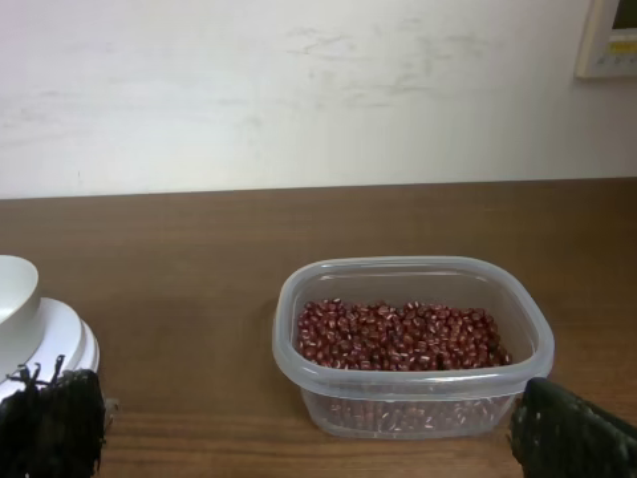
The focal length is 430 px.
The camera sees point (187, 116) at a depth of 22.8 inches.
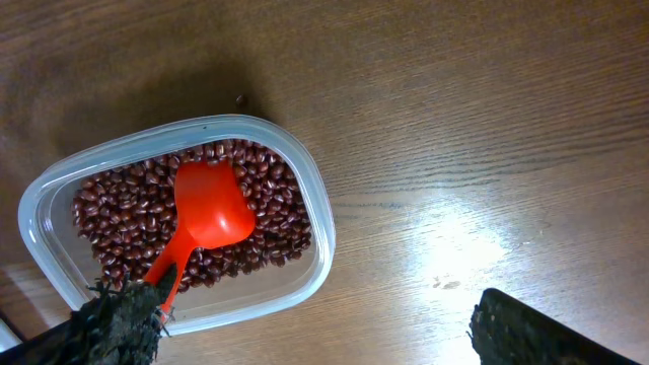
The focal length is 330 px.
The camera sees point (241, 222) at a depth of 7.6 inches.
